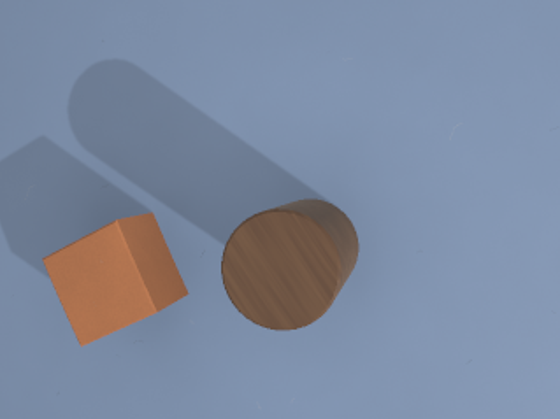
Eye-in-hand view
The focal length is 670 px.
Can you estimate how far the block near [114, 277] is from the spot at pixel [193, 165]?
Answer:
It's about 5.0 centimeters.
the spot at pixel [467, 90] further from lens than the cylinder near [288, 263]
Answer:
yes
Estimate the distance between the camera and the block near [114, 277].
Answer:
The camera is 21.3 centimeters from the block near [114, 277].
Not the pixel distance, the real one: how far is the spot at pixel [509, 304] from the spot at pixel [380, 381]?
Answer:
My estimate is 5.3 centimeters.
